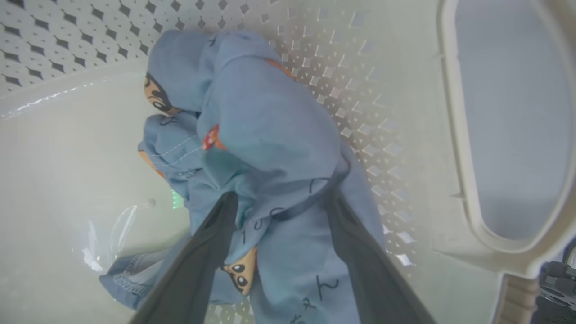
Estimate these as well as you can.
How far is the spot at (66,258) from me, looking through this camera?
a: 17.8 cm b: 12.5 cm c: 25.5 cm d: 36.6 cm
a
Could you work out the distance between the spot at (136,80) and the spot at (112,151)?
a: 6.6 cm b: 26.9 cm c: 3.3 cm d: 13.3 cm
a
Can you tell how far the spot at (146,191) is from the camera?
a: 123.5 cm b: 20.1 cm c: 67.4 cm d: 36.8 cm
b
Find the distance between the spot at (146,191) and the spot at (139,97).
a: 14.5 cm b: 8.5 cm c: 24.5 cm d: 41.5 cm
b
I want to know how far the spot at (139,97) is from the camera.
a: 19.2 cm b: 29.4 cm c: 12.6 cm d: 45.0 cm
a
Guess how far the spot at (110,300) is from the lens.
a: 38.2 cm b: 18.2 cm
b
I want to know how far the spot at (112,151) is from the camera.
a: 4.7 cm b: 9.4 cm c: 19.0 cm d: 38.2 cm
c
